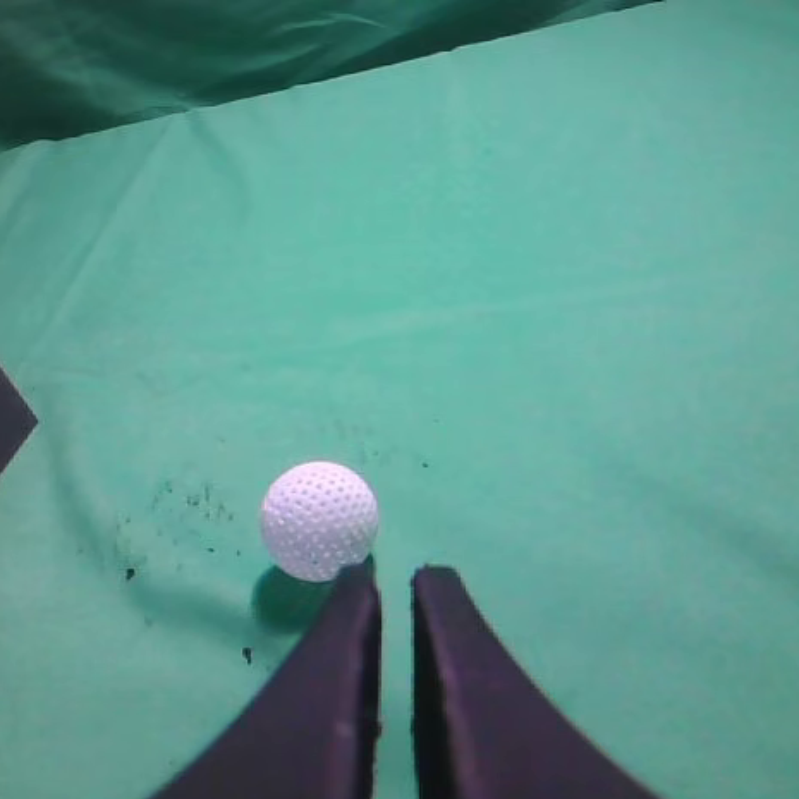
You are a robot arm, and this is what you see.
how far is the white dimpled ball off the gripper centerline, left or right? Round it. 2cm left
How far to go forward till I'm level with the white dimpled ball? Round it. Approximately 12cm
